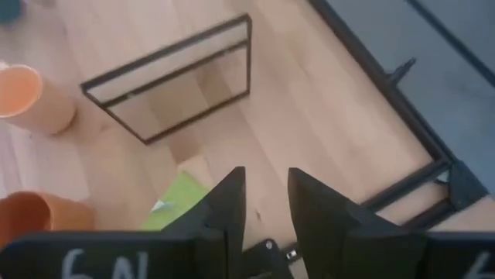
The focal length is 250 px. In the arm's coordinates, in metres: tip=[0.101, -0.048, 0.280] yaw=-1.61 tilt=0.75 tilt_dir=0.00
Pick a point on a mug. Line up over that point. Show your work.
Mug: at (36, 107)
Spot straight below the gripper: (261, 227)
Error right in the image ≈ -0.322 m
Error up in the image ≈ 0.155 m
Image right, in the arm's axes = (cos(yaw), sin(yaw)) = (cos(-1.61), sin(-1.61)) = (-0.039, -0.999)
Image up, in the arm's axes = (-sin(yaw), cos(yaw)) = (0.999, -0.039)
Move = error right · image right + error up · image up = -0.322 · (-0.039, -0.999) + 0.155 · (0.999, -0.039) = (0.167, 0.316) m
New position = tip + move = (0.101, -0.048) + (0.167, 0.316) = (0.268, 0.268) m
Distance to move = √(0.167² + 0.316²) = 0.357 m
Lined up already (within 0.02 m)? 0.357 ≥ 0.02, so no
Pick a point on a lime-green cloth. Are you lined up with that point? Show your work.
Lime-green cloth: at (186, 192)
Spot straight below the gripper: (261, 227)
Error right in the image ≈ -0.115 m
Error up in the image ≈ 0.050 m
Image right, in the arm's axes = (cos(yaw), sin(yaw)) = (cos(-1.61), sin(-1.61)) = (-0.039, -0.999)
Image up, in the arm's axes = (-sin(yaw), cos(yaw)) = (0.999, -0.039)
Move = error right · image right + error up · image up = -0.115 · (-0.039, -0.999) + 0.050 · (0.999, -0.039) = (0.054, 0.113) m
New position = tip + move = (0.101, -0.048) + (0.054, 0.113) = (0.155, 0.065) m
Distance to move = √(0.054² + 0.113²) = 0.125 m
Lined up (within 0.02 m)? 0.125 ≥ 0.02, so no
